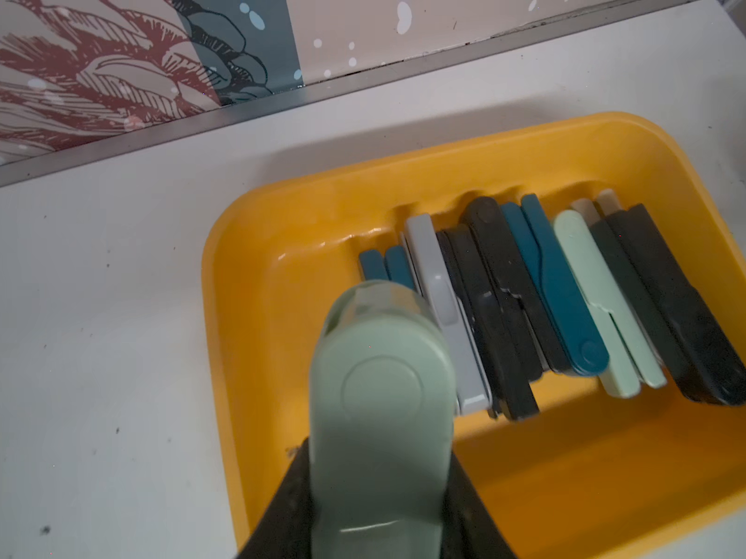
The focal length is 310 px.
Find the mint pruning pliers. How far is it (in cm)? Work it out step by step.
Location: (381, 386)
Endpoints: (309, 418), (453, 420)
Size in the image = √((453 − 309)² + (420 − 418)²) = 144 px
Real size ≈ 3.3 cm
Depth = focal length × real size ÷ size in the image = 310 × 3.3 ÷ 144 = 7.1 cm
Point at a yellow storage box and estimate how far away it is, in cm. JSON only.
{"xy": [606, 484], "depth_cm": 21.4}
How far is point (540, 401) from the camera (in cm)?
24.9
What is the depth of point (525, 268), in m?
0.249
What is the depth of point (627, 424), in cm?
24.7
